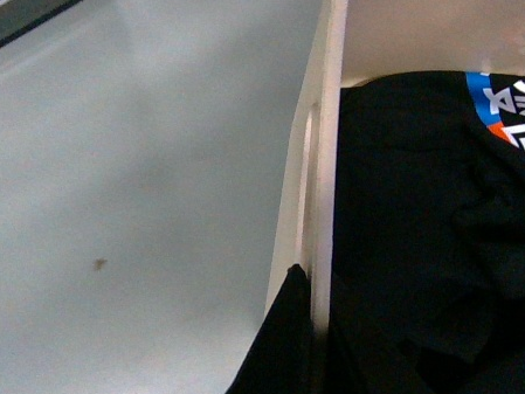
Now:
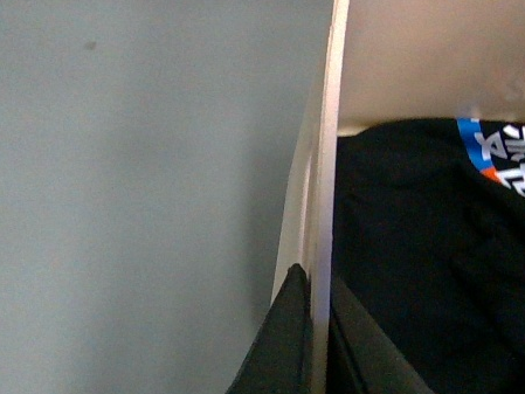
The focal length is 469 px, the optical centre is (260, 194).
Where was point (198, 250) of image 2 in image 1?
[212, 40]
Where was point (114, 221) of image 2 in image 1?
[113, 0]
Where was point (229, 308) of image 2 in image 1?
[247, 105]
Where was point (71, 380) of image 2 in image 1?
[78, 172]
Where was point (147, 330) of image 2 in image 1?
[157, 124]
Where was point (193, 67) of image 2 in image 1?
out of view
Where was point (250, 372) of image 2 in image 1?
on the gripper
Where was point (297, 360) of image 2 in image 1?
on the gripper
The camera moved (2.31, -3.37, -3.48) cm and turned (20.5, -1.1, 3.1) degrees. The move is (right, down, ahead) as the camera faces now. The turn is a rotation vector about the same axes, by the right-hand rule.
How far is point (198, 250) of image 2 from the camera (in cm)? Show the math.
Same point in image 1: (212, 40)
Lens distortion: small
Corrected for the turn = (212, 40) rotated by (-20.5, 1.1, -3.1) degrees = (220, 215)
Parallax in y = 215 - 250 = -35 px
Pixels from centre = 215 - 194 = 21 px
Depth = (focal length · move down - pixels from centre · move ahead) / parallax = (469 · (-3.37) - 21 · (-3.48)) / (-35) = (-1580.53 - (-73.08)) / (-35) = -1507.45 / (-35) = 43.1 cm
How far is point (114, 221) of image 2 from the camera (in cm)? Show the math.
Same point in image 1: (113, 0)
Lens distortion: small
Corrected for the turn = (113, 0) rotated by (-20.5, 1.1, -3.1) degrees = (128, 185)
Parallax in y = 185 - 221 = -36 px
Pixels from centre = 185 - 194 = -9 px
Depth = (focal length · move down - pixels from centre · move ahead) / parallax = (469 · (-3.37) - (-9) · (-3.48)) / (-36) = (-1580.53 - 31.32) / (-36) = -1611.85 / (-36) = 44.8 cm
